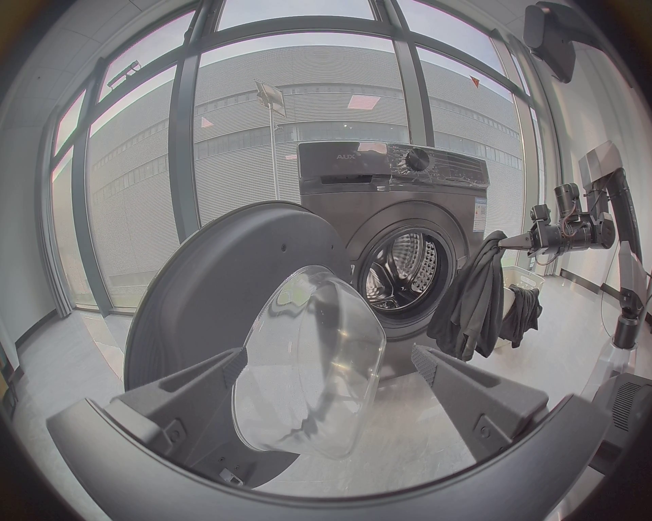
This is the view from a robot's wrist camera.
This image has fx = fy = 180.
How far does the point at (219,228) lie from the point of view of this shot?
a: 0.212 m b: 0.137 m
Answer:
b: 0.137 m
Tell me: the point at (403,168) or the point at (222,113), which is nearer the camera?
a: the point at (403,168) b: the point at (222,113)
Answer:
a: the point at (403,168)
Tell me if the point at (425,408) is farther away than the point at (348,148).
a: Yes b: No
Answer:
a: Yes
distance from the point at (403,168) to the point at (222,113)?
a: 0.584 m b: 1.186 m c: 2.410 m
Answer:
b: 1.186 m
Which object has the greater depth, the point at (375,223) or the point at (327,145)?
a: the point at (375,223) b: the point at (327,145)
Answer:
a: the point at (375,223)
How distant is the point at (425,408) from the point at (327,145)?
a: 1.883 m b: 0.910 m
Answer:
b: 0.910 m
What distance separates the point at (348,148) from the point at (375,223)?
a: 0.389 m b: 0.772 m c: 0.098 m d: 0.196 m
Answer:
d: 0.196 m
